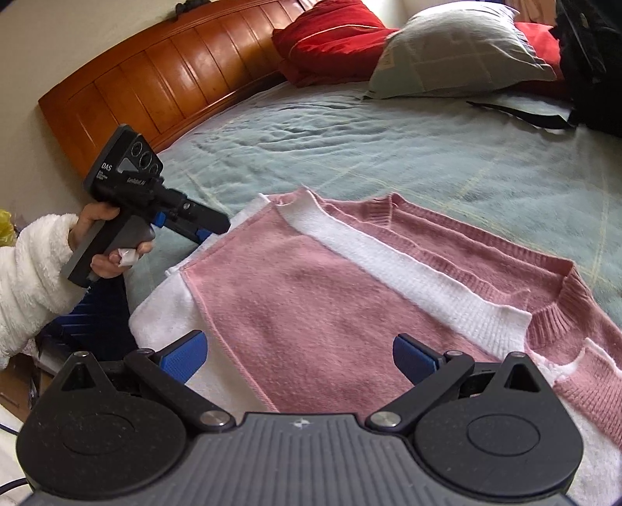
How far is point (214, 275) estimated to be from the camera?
28.2cm

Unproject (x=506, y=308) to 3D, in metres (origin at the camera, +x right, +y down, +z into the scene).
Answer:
(0.132, 0.026, 0.150)

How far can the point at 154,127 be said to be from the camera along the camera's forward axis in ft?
3.200

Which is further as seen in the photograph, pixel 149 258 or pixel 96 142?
pixel 96 142

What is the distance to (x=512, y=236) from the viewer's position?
7.91 inches

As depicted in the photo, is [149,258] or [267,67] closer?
[149,258]

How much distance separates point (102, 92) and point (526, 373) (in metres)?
1.340

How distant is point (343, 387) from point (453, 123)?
0.445m

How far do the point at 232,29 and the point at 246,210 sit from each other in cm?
124.5

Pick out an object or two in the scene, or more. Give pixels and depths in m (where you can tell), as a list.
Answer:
- neckline (565, 288)
- bed (388, 148): 0.387 m
- headboard (155, 85): 0.905 m

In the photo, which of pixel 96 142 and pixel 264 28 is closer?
pixel 96 142

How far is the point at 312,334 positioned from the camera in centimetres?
19.0

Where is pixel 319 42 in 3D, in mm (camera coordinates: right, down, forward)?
(64, -813, 809)

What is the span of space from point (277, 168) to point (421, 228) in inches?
11.08

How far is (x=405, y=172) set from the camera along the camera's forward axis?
12.72 inches

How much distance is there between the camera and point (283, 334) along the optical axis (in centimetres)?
19.7

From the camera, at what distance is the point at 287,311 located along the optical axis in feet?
0.687

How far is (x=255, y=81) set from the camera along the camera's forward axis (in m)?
1.142
